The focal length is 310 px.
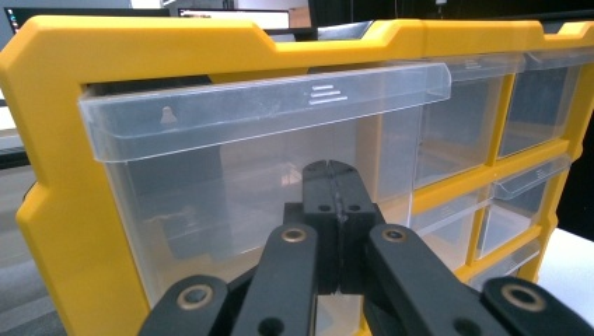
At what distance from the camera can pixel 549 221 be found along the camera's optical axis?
313 mm

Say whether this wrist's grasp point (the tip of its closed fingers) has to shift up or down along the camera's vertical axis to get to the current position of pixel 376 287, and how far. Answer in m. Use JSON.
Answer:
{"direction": "down", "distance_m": 0.022}

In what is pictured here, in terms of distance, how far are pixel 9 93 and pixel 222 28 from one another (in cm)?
5.7

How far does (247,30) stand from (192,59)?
20 millimetres

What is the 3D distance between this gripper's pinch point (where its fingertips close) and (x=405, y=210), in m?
0.088

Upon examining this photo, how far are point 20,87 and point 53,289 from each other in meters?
0.061

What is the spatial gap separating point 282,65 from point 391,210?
108mm

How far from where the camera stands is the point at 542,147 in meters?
0.264

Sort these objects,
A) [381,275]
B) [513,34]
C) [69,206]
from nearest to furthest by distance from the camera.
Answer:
[381,275] < [69,206] < [513,34]

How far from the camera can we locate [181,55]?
9.1 cm

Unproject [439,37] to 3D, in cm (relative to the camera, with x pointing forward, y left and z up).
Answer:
(14.7, -6.9, 6.4)

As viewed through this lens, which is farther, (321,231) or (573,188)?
(573,188)

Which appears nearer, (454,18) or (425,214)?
(425,214)

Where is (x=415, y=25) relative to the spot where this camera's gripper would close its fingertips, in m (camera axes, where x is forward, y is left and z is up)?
(0.022, -0.043, 0.071)

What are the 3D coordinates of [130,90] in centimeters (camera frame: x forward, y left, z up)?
(9.3, 5.1, 2.4)

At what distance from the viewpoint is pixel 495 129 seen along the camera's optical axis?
0.216 m

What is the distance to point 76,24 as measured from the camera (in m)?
0.077

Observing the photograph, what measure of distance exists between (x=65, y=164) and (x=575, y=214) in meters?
1.364

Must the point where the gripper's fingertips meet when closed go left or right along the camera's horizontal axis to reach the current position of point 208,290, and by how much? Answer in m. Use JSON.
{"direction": "left", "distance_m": 0.027}

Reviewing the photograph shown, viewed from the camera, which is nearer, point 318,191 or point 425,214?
point 318,191

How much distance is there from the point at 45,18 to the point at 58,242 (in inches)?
2.45

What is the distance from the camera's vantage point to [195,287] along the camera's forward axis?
0.059 meters

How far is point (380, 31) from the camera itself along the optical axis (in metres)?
0.132

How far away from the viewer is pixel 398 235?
0.075 meters

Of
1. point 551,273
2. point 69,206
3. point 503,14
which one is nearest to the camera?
point 69,206

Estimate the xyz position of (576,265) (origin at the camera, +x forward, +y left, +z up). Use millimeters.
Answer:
(427, -394, -137)

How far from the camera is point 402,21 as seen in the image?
13.3 centimetres
